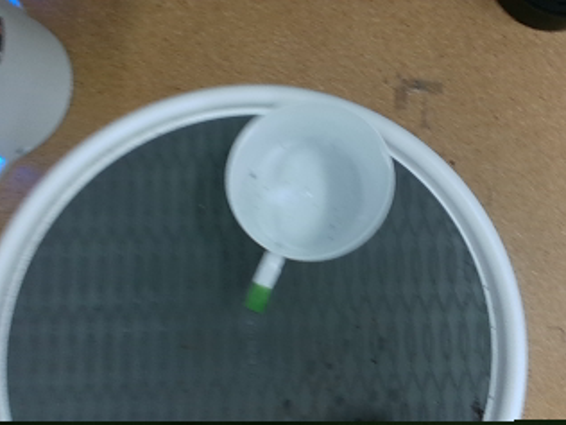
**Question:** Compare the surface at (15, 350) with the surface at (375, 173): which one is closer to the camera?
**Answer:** surface at (375, 173)

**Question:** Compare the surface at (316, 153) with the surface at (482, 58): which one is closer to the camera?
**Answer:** surface at (316, 153)

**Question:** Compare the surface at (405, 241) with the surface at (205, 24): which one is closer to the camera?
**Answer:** surface at (405, 241)

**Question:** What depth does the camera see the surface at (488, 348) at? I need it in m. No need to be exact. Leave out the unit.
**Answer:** 0.31

